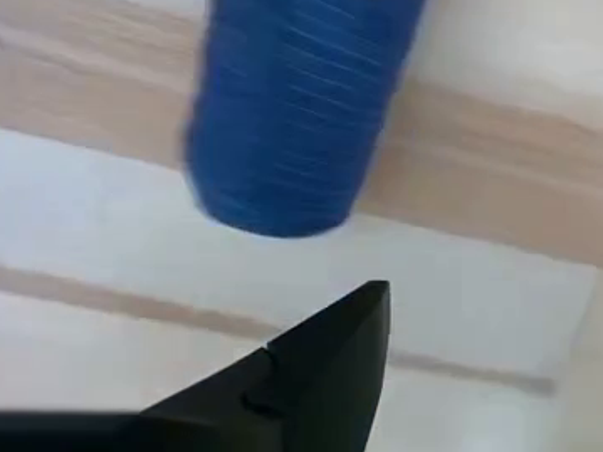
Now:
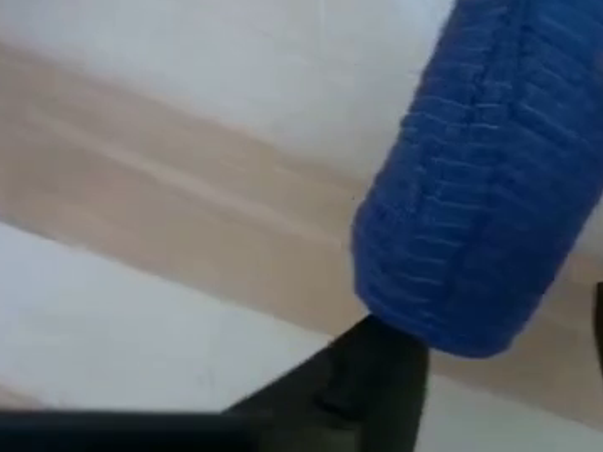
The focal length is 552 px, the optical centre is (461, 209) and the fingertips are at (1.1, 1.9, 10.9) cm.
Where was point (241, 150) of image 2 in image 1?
[80, 2]
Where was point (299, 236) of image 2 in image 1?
[157, 86]
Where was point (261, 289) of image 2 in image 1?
[129, 138]
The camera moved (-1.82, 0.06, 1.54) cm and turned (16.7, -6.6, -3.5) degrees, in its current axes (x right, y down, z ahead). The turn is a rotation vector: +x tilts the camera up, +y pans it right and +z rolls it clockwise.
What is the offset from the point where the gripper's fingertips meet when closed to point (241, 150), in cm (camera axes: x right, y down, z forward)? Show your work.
Match in image 1: (80, 2)
Lens distortion: small
With the camera's turn undone = (80, 2) rotated by (-16.7, 6.6, 3.5) degrees = (194, 161)
Parallax in x = 194 - 241 = -47 px
Pixels from centre = 194 - 461 = -267 px
Depth = (focal length * move right - pixels from centre * move ahead) / parallax = (552 * (-1.82) - (-267) * 1.54) / (-47) = (-1004.64 - (-411.18)) / (-47) = -593.46 / (-47) = 12.6 cm
Right of the camera = (x - centre x) * depth / focal length = (241 - 461) * 12.6 / 552 = -5.0 cm
Down from the camera = (y - centre y) * depth / focal length = (150 - 209) * 12.6 / 552 = -1.3 cm
Offset = (right, down, depth) - fingertips = (-5.0, -1.3, 12.6) - (1.1, 1.9, 10.9) = (-6.1, -3.2, 1.7) cm
Between the fingers? no
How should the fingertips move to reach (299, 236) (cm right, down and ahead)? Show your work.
Match in image 1: (157, 86)
Lens distortion: small
With the camera's turn undone = (157, 86) rotated by (-16.7, 6.6, 3.5) degrees = (244, 236)
Parallax in x = 244 - 299 = -55 px
Pixels from centre = 244 - 461 = -217 px
Depth = (focal length * move right - pixels from centre * move ahead) / parallax = (552 * (-1.82) - (-217) * 1.54) / (-55) = (-1004.64 - (-334.18)) / (-55) = -670.46 / (-55) = 12.2 cm
Right of the camera = (x - centre x) * depth / focal length = (299 - 461) * 12.2 / 552 = -3.6 cm
Down from the camera = (y - centre y) * depth / focal length = (236 - 209) * 12.2 / 552 = 0.6 cm
Offset = (right, down, depth) - fingertips = (-3.6, 0.6, 12.2) - (1.1, 1.9, 10.9) = (-4.7, -1.3, 1.3) cm
Between the fingers? no
